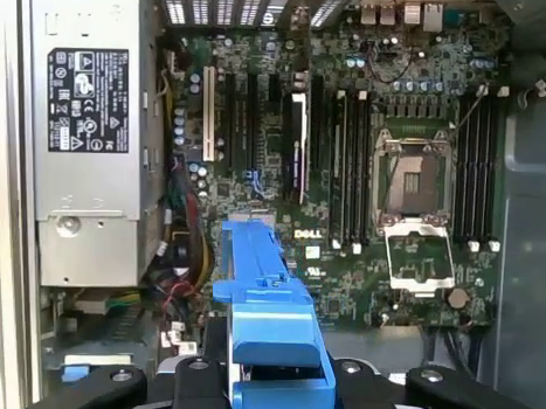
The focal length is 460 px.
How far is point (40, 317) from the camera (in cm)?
30.6
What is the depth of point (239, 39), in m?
0.425
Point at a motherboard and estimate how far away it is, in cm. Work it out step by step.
Pixel: (351, 137)
Edges: (340, 22), (340, 328)
Size in pixels = 328 - 22 = 306 px
True size ≈ 29.5 cm
Distance from the camera = focal length × true size / size in pixels = 460 × 29.5 / 306 = 44.3 cm
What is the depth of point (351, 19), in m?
0.417
